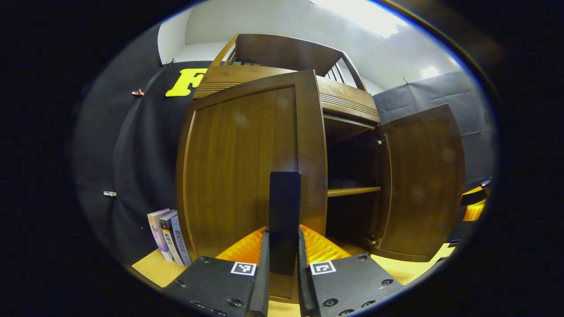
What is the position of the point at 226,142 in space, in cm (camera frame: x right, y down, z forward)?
(-8.6, -3.2, 21.3)

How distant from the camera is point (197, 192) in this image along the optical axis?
21.9 cm

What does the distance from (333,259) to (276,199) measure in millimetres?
79

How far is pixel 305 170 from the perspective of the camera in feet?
0.547

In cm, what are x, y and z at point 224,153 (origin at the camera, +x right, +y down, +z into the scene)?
(-8.9, -1.1, 21.2)

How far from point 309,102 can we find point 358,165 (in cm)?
42.6

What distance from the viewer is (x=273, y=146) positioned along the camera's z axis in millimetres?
186

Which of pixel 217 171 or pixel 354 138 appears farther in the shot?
pixel 354 138

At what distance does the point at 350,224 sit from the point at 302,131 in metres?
0.542

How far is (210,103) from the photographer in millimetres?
238

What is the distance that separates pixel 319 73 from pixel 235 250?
1020 millimetres

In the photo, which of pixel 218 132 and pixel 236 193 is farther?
pixel 218 132

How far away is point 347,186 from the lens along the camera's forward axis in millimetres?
538

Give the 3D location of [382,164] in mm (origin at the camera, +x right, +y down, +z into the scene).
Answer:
(330, 16, 371)

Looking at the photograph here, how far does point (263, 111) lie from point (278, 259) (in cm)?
21.8

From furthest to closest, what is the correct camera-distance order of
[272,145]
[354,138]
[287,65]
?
[287,65], [354,138], [272,145]

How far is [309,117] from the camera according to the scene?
0.571 ft

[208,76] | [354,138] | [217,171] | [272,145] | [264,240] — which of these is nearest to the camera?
[264,240]

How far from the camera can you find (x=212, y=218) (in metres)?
0.205

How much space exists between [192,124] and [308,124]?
0.769 feet

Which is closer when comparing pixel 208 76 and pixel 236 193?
pixel 236 193

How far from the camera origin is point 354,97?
376 millimetres

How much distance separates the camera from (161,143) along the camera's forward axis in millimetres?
566
